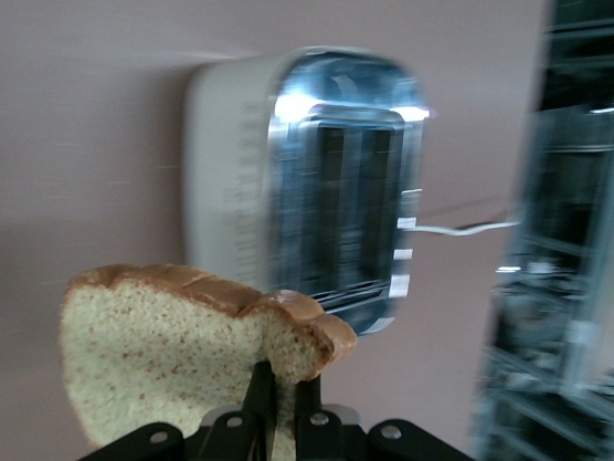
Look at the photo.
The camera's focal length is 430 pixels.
Distance of pixel <247, 337> from the lens, in millimeters? No need to be exact.
Measured from the camera, pixel <247, 337> is 154 mm away.
How much farther than the bread at <181, 349> is pixel <408, 128> from the camera, in millimeters? No need to be exact.
The offset in depth of pixel <408, 128> relative to the bread at <181, 349> is 196 mm.
I want to know how far pixel <279, 3> is from the camera. Report lengths in millimeters. No need to be exact.
Pixel <279, 3> is at a depth of 459 mm.
Camera-to-pixel <33, 439> range, in millimeters? No need to be exact.
Pixel <33, 439> is at a depth of 421 mm.
What is the depth separation between pixel <262, 30> and pixel <475, 258>, the farther of the two, in millimeters? No need to be exact.
Compared with pixel <262, 30>, pixel <475, 258> is farther from the lens by 356 mm.
what depth is pixel <285, 85> at
Report lengths in millimeters. No need to be exact.
In camera coordinates, pixel <285, 85> has a depth of 287 mm.
For the log: distance between pixel <262, 30> and the bread at <181, 349>, in millimeters? No need to be exact.
The distance separating pixel <262, 30> and the bread at <181, 349> is roughly 387 mm.
